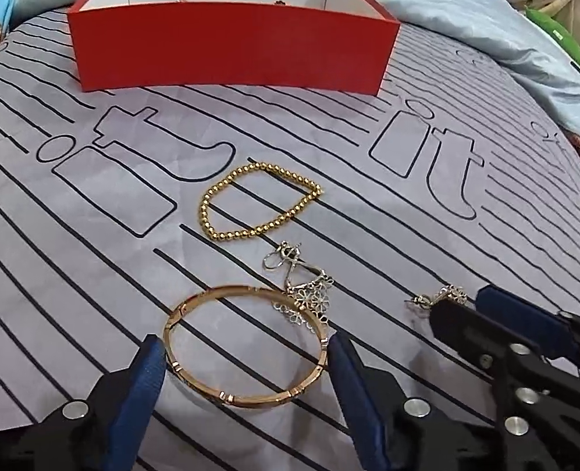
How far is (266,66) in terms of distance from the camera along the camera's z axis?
230 millimetres

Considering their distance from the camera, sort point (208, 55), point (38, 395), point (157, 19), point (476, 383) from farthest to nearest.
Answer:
point (208, 55) → point (157, 19) → point (476, 383) → point (38, 395)

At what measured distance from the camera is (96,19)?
0.566ft

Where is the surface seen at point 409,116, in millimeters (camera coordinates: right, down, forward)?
(93, -90, 254)

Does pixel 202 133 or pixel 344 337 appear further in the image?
pixel 202 133

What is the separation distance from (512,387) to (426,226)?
12.1 cm

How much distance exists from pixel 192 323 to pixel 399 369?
9.1cm

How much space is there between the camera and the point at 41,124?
0.188 meters

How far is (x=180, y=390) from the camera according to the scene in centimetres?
12.3

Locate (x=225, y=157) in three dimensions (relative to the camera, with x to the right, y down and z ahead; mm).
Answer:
(-35, -43, 193)

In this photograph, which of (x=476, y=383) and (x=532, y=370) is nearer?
(x=532, y=370)

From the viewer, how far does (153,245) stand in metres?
0.155

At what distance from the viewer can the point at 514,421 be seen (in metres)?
0.066

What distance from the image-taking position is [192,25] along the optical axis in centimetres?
19.4

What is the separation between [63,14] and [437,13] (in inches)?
19.04

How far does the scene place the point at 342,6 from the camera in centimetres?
30.6

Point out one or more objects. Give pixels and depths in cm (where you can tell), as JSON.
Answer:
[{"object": "silver flower earring", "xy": [302, 296], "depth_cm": 15.5}, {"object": "gold bead bracelet", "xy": [259, 201]}, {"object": "rose-gold bangle", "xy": [244, 346]}, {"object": "blue pillow", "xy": [505, 14], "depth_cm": 68.0}, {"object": "red box", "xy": [235, 43], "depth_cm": 21.1}]

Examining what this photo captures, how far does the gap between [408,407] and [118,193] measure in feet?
0.527
